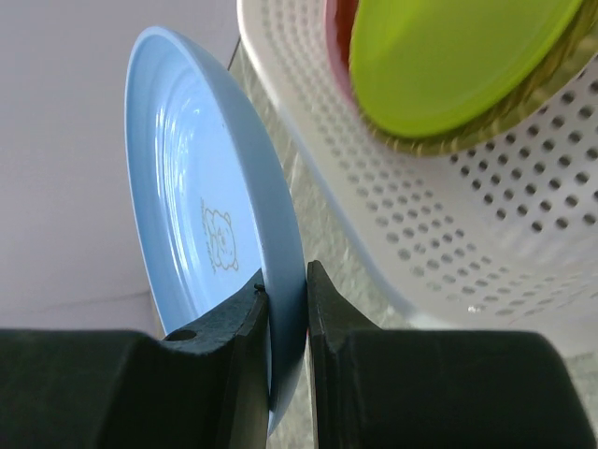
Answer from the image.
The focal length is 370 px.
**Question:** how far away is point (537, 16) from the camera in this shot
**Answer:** In this image, the depth of point (537, 16) is roughly 160mm.

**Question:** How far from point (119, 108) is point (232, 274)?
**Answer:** The 3D distance between point (232, 274) and point (119, 108) comes to 483mm.

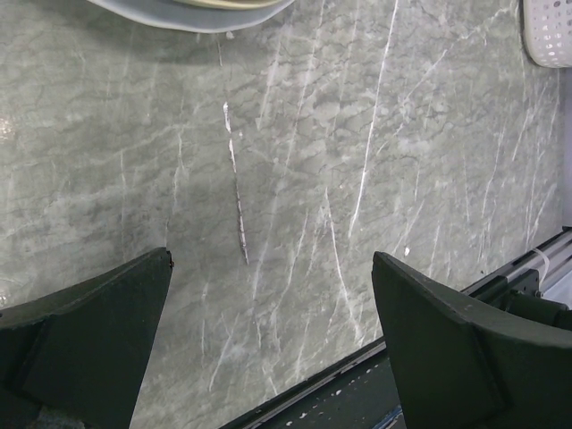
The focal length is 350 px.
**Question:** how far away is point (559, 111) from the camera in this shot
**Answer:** In this image, the depth of point (559, 111) is roughly 536mm.

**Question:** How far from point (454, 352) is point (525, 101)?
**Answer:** The 3D distance between point (525, 101) and point (454, 352) comes to 516mm.

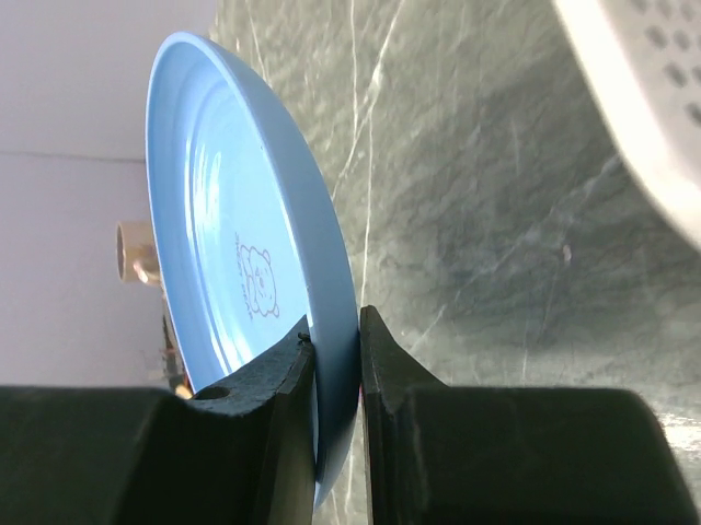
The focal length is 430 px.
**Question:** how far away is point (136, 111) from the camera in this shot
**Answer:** In this image, the depth of point (136, 111) is roughly 787mm.

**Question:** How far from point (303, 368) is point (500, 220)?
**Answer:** The 3D distance between point (500, 220) and point (303, 368) comes to 169mm.

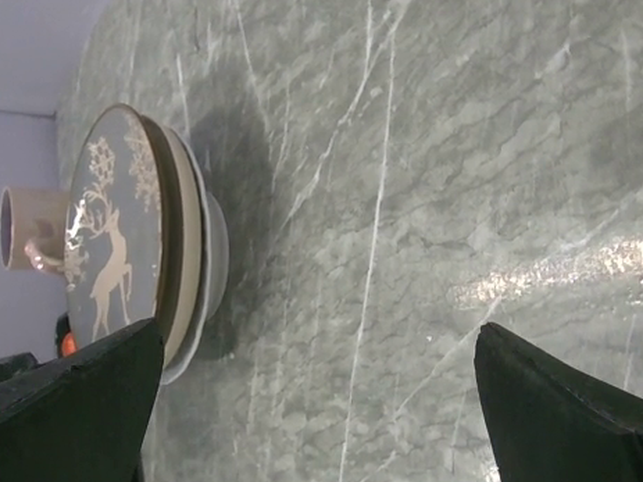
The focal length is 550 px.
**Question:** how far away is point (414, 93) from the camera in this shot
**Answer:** In this image, the depth of point (414, 93) is roughly 279mm.

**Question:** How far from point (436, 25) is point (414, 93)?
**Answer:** The 3D distance between point (414, 93) and point (436, 25) comes to 33mm.

